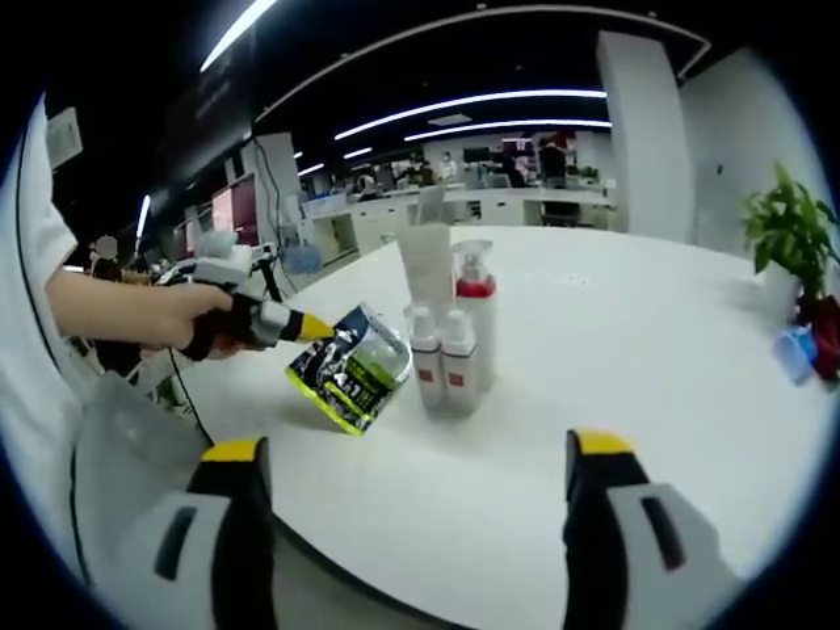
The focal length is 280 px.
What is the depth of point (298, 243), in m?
3.554
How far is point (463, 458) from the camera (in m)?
0.230
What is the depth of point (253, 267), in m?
0.627
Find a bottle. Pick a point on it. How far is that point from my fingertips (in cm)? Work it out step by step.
Where the fingertips would meet: at (440, 425), depth ≈ 12.8 cm
Bottle: at (460, 335), depth ≈ 23.9 cm
Ahead = object depth - fingertip depth = 23.9 - 12.8 = 11.1 cm
Right of the fingertips ≈ 2.6 cm
Down from the fingertips ≈ -3.6 cm
Total distance = √(ahead² + right² + down²) = √(11.1² + 2.6² + (-3.6)²) = 12.0 cm
